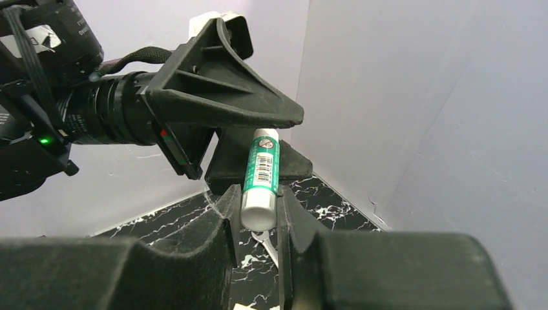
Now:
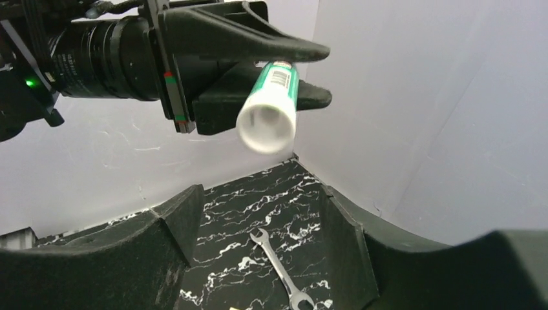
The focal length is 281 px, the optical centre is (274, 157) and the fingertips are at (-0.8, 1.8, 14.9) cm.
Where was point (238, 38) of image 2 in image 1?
[221, 112]
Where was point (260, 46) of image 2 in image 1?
[242, 118]
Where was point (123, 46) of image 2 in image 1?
[125, 102]
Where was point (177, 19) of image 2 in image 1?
[163, 98]
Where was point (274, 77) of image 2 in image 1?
[261, 167]
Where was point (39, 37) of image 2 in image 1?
[50, 107]
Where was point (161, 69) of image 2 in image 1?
[157, 129]
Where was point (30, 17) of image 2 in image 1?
[40, 92]
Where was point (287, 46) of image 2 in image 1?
[265, 117]
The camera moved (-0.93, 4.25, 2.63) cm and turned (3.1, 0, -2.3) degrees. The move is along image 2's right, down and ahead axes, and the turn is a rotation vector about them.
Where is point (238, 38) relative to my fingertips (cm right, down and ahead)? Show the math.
In image 1: (221, 112)
Lens distortion: small
Without the rotation = (221, 112) rotated by (-3.1, 0, 2.3) degrees = (223, 125)
Parallax in y = 125 - 38 = 87 px
Pixels from centre = 125 - 157 = -32 px
Depth = (focal length * move down - pixels from centre * move ahead) / parallax = (281 * 4.25 - (-32) * 2.63) / 87 = (1194.25 - (-84.16)) / 87 = 1278.41 / 87 = 14.7 cm
Right of the camera = (x - centre x) * depth / focal length = (238 - 274) * 14.7 / 281 = -1.9 cm
Down from the camera = (y - centre y) * depth / focal length = (38 - 157) * 14.7 / 281 = -6.2 cm
From the fingertips = (right, down, depth) - fingertips = (-1.9, -6.2, 14.7) - (-0.8, 1.8, 14.9) = (-1.1, -8.0, -0.2) cm
Would closing now pinch that exact spot? no
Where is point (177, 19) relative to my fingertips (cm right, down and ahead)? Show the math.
In image 1: (163, 98)
Lens distortion: small
Without the rotation = (163, 98) rotated by (-3.1, 0, 2.3) degrees = (166, 109)
Parallax in y = 109 - 19 = 90 px
Pixels from centre = 109 - 157 = -48 px
Depth = (focal length * move down - pixels from centre * move ahead) / parallax = (281 * 4.25 - (-48) * 2.63) / 90 = (1194.25 - (-126.24)) / 90 = 1320.49 / 90 = 14.7 cm
Right of the camera = (x - centre x) * depth / focal length = (177 - 274) * 14.7 / 281 = -5.1 cm
Down from the camera = (y - centre y) * depth / focal length = (19 - 157) * 14.7 / 281 = -7.2 cm
From the fingertips = (right, down, depth) - fingertips = (-5.1, -7.2, 14.7) - (-0.8, 1.8, 14.9) = (-4.3, -9.0, -0.2) cm
Would closing now pinch that exact spot? no
